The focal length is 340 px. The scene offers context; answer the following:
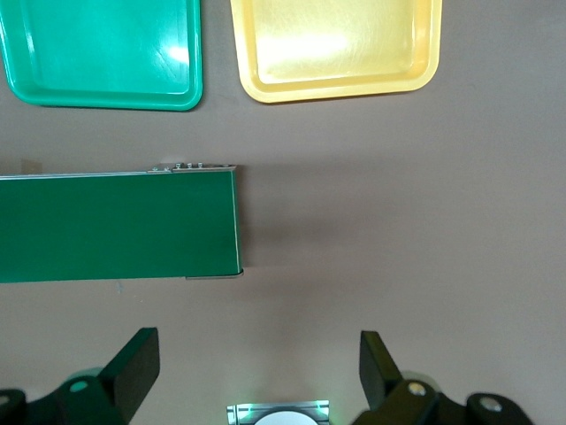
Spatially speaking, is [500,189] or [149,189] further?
[500,189]

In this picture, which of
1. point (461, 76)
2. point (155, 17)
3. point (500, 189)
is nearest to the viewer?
point (155, 17)

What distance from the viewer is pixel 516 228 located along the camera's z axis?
0.55 m

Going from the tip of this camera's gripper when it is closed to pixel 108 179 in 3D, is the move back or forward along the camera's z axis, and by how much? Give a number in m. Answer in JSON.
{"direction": "forward", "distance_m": 0.277}

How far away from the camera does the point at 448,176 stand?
52.4 centimetres

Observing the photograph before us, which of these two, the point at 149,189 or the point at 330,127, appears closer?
the point at 149,189

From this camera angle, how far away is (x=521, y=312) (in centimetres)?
60.5

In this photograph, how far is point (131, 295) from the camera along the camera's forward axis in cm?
57.2

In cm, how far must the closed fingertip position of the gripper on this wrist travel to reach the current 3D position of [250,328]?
46.0

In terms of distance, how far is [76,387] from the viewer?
4.07 inches

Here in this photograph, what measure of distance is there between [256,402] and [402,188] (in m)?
0.48

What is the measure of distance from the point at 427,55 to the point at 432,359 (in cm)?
52.1

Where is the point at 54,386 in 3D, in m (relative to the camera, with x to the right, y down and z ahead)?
(-0.427, 0.319, 0.627)

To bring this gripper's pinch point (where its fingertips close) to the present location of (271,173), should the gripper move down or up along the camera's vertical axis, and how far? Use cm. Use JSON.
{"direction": "up", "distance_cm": 12.0}

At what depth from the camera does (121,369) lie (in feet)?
0.38

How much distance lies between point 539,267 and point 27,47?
84.4cm

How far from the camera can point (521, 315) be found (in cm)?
60.6

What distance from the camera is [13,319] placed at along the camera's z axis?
0.58m

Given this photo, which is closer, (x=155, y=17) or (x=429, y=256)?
(x=155, y=17)

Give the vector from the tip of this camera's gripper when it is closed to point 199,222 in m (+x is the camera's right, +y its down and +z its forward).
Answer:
(-0.106, -0.048, 0.302)

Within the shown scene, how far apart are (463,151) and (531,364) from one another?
0.44 metres

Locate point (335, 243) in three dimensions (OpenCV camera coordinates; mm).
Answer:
(81, 47, 552)

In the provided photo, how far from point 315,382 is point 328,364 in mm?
49

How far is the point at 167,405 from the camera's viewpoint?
2.129 feet

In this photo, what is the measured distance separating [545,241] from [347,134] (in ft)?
1.26

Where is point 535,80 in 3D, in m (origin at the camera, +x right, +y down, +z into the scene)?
(0.358, -0.191, 0.484)

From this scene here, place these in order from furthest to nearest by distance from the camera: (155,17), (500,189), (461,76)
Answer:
1. (500,189)
2. (461,76)
3. (155,17)
